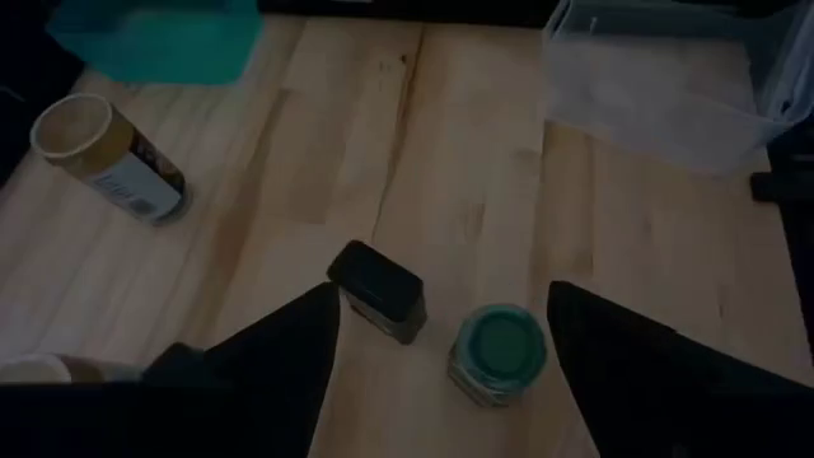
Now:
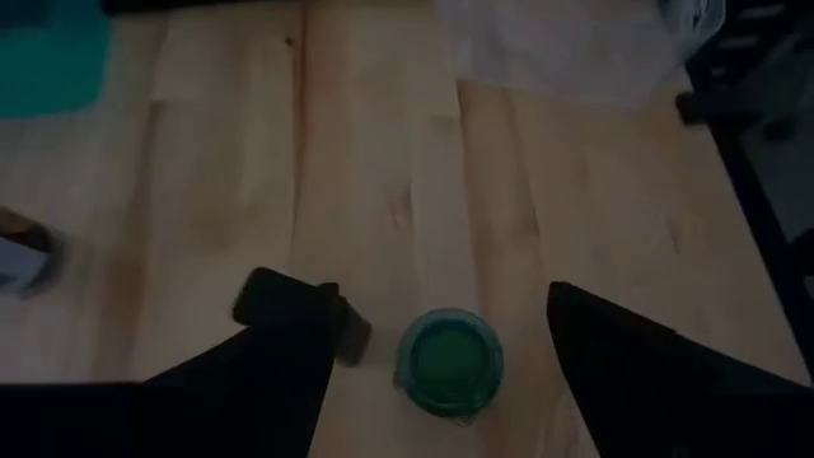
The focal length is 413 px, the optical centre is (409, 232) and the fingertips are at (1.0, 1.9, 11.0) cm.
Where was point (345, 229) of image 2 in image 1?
[422, 226]
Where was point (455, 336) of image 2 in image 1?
[511, 325]
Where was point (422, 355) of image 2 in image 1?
[483, 335]
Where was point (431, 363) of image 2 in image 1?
[488, 342]
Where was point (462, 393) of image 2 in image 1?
[508, 371]
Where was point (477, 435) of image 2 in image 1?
[503, 423]
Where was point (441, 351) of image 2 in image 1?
[498, 335]
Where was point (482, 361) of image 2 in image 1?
[528, 349]
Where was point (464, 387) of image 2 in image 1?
[511, 367]
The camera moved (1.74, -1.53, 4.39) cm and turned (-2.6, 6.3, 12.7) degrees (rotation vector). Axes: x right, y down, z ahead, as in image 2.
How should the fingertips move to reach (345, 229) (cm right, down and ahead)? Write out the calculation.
Match in image 1: (422, 226)
Lens distortion: small
With the camera's turn undone = (422, 226) rotated by (2.6, -6.3, -12.7) degrees = (373, 210)
Parallax in x = 373 - 345 = 28 px
Pixels from centre = 373 - 409 = -36 px
Depth = (focal length * move right - pixels from centre * move ahead) / parallax = (413 * 1.74 - (-36) * 4.39) / 28 = (718.62 - (-158.04)) / 28 = 876.66 / 28 = 31.3 cm
Right of the camera = (x - centre x) * depth / focal length = (345 - 409) * 31.3 / 413 = -4.9 cm
Down from the camera = (y - centre y) * depth / focal length = (229 - 232) * 31.3 / 413 = -0.2 cm
Offset = (right, down, depth) - fingertips = (-4.9, -0.2, 31.3) - (1.0, 1.9, 11.0) = (-5.9, -2.1, 20.3) cm
Between the fingers? no
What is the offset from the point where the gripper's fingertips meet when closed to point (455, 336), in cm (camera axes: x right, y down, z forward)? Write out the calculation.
Match in image 1: (511, 325)
Lens distortion: small
With the camera's turn undone = (511, 325) rotated by (2.6, -6.3, -12.7) degrees = (479, 285)
Parallax in y = 285 - 336 = -51 px
Pixels from centre = 285 - 232 = 53 px
Depth = (focal length * move down - pixels from centre * move ahead) / parallax = (413 * (-1.53) - 53 * 4.39) / (-51) = (-631.89 - 232.67) / (-51) = -864.56 / (-51) = 17.0 cm
Right of the camera = (x - centre x) * depth / focal length = (455 - 409) * 17.0 / 413 = 1.9 cm
Down from the camera = (y - centre y) * depth / focal length = (336 - 232) * 17.0 / 413 = 4.3 cm
Offset = (right, down, depth) - fingertips = (1.9, 4.3, 17.0) - (1.0, 1.9, 11.0) = (0.9, 2.4, 6.0) cm
Between the fingers? no
